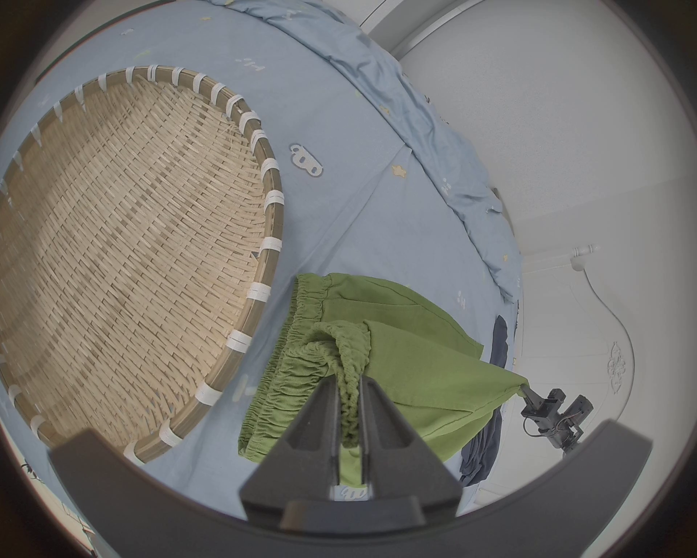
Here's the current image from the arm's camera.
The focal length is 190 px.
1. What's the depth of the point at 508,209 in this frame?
Approx. 119.4cm
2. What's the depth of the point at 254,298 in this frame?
Approx. 8.3cm
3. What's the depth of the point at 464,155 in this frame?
Approx. 47.2cm
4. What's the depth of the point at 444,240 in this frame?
Approx. 37.9cm
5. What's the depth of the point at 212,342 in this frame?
Approx. 10.1cm
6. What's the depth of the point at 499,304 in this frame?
Approx. 59.7cm
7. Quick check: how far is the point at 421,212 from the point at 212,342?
Approx. 37.2cm
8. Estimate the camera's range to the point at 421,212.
Approx. 34.0cm
